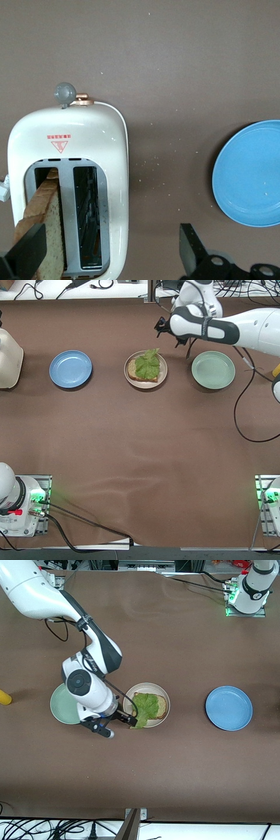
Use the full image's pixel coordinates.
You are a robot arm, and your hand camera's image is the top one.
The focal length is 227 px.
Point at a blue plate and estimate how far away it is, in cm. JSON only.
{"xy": [266, 173], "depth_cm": 41.4}
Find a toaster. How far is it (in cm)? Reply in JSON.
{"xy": [68, 140], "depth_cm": 23.1}
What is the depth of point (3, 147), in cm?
39.5
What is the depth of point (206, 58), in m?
0.374
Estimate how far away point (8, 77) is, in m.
0.372
